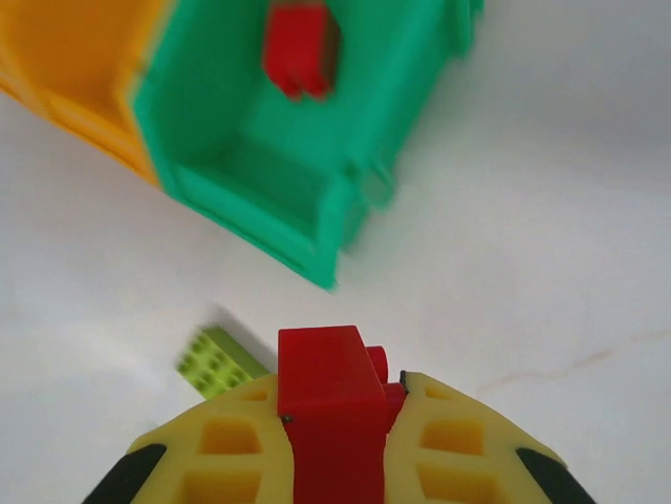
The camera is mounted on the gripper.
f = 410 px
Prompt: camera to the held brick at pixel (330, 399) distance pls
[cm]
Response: 7.2

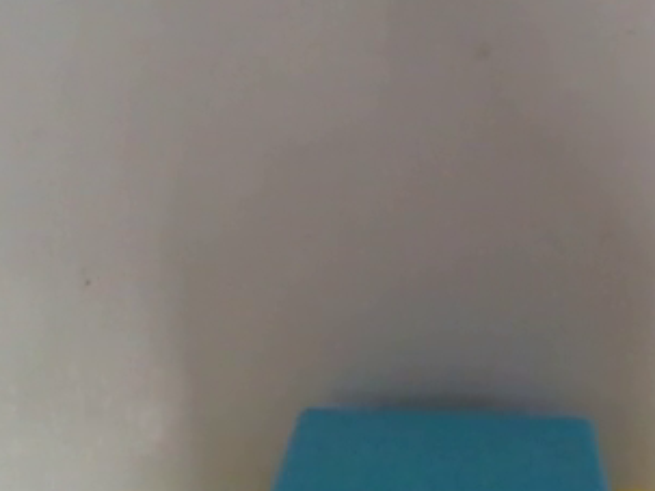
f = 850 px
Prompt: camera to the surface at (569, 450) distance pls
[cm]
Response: 8.1

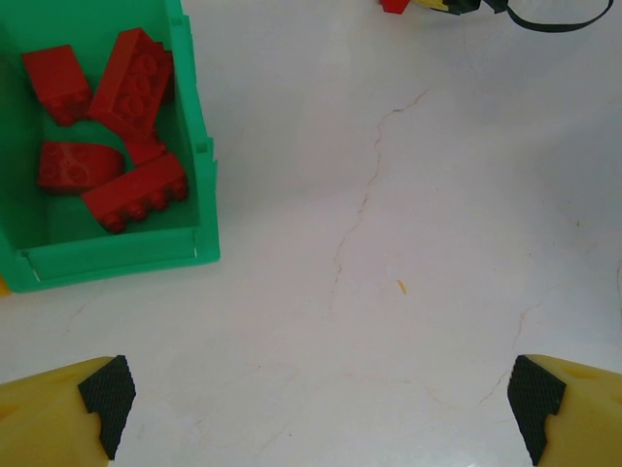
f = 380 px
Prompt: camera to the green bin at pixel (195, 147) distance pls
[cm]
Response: 21.8

